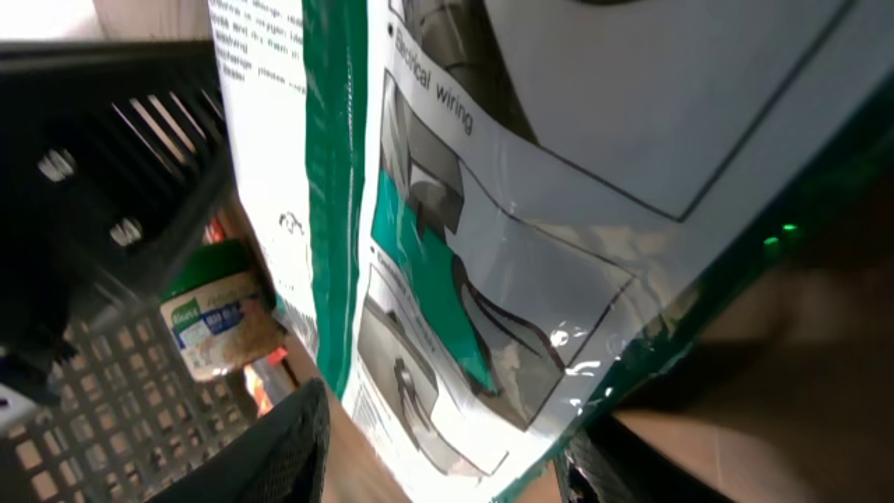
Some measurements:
1. Report the depth value at the green lid located at <215, 260>. [centimeters] Round it. Reply in plain English.
I'd say 30 centimeters.
2. Which way, and how far, should the hand shift sideways to be centered on the green lid located at <215, 260>? [centimeters] Round it. Reply in plain English.
Estimate: 15 centimeters to the left.
